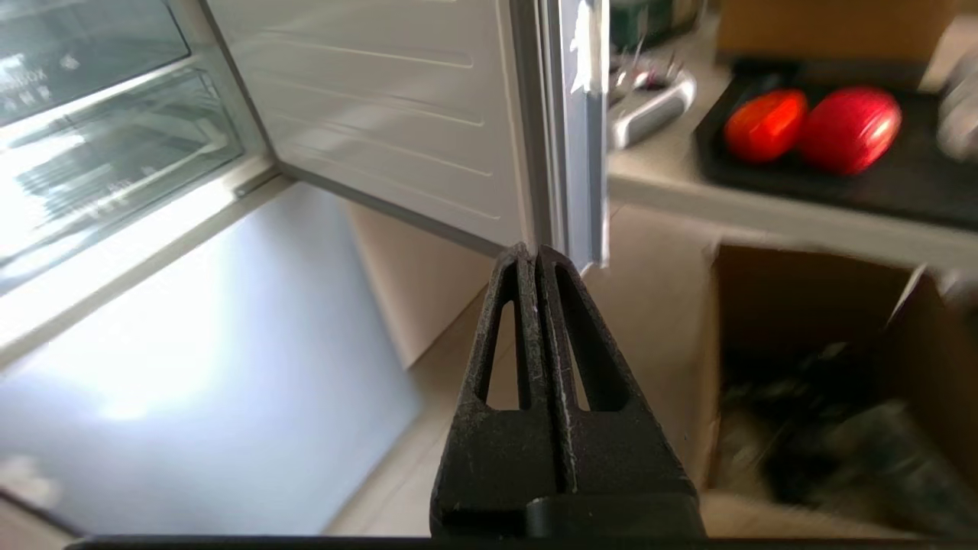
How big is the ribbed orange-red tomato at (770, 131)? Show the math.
Physical size ≈ 7.3 cm
Edges: (754, 98), (782, 154)
Size in pixels = √((782 - 754)² + (154 - 98)²) = 63 px
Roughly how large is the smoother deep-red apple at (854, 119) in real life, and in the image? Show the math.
Physical size ≈ 9.1 cm
Edges: (833, 172), (867, 87)
Size in pixels = √((867 - 833)² + (172 - 87)²) = 92 px
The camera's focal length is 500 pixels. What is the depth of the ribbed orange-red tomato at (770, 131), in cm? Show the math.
Distance from the camera = focal length × physical size / size in pixels = 500 × 7.3 / 63 = 57.9 cm
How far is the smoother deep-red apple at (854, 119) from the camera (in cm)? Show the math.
Distance from the camera = focal length × physical size / size in pixels = 500 × 9.1 / 92 = 49.5 cm
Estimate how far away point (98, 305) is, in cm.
68.2
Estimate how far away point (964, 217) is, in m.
0.444
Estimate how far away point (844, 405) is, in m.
1.131
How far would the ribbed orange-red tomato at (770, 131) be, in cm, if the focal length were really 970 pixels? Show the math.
Distance from the camera = focal length × physical size / size in pixels = 970 × 7.3 / 63 = 112.4 cm
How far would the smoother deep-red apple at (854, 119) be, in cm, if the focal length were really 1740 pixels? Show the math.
Distance from the camera = focal length × physical size / size in pixels = 1740 × 9.1 / 92 = 172.1 cm
